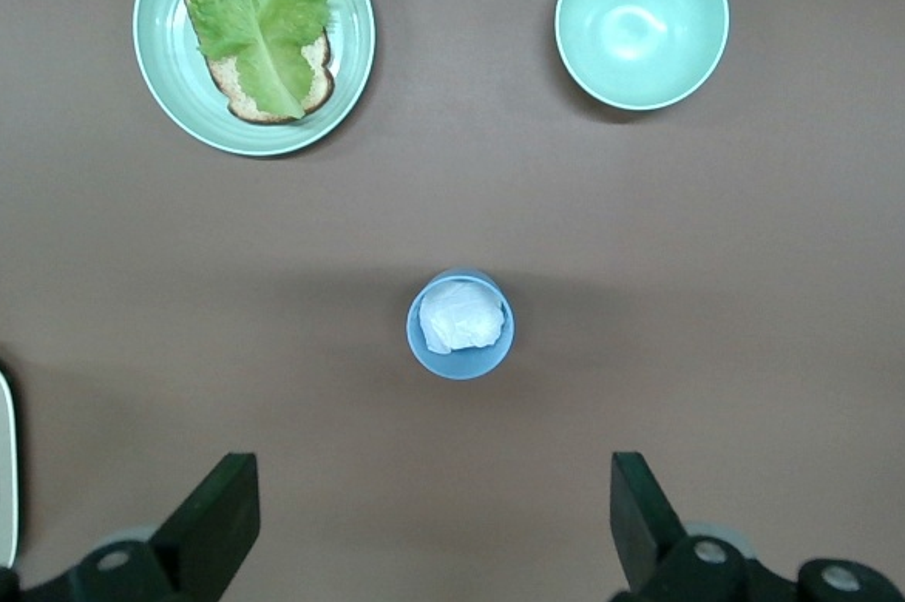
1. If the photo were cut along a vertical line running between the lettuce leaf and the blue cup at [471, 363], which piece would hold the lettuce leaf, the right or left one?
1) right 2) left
2)
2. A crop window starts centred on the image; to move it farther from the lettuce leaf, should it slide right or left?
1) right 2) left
1)
